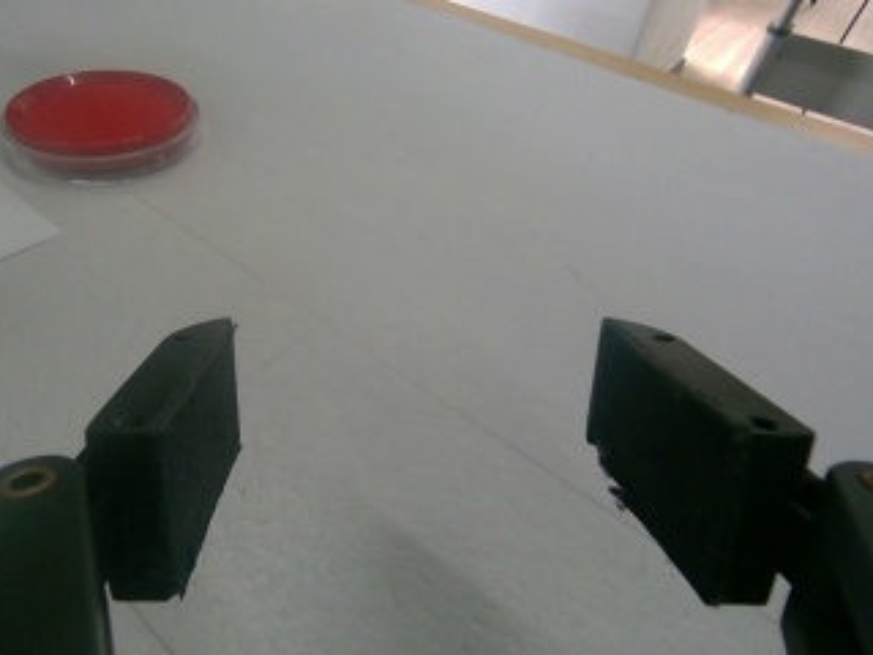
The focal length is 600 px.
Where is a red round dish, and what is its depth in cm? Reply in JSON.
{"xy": [96, 121], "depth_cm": 24.6}
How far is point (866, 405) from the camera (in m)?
0.182
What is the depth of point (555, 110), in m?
0.319
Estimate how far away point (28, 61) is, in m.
0.312
